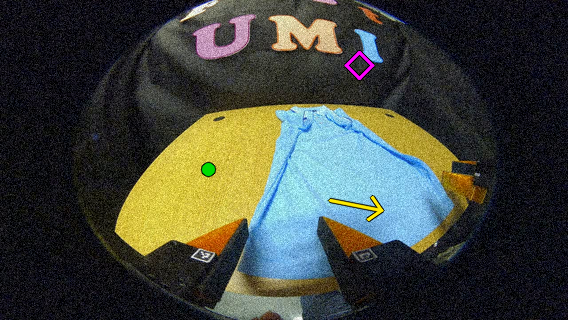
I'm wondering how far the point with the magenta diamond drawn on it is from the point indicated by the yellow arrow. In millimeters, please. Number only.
744
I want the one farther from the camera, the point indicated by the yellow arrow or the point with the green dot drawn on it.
point with the green dot drawn on it
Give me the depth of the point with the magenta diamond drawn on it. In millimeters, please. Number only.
476
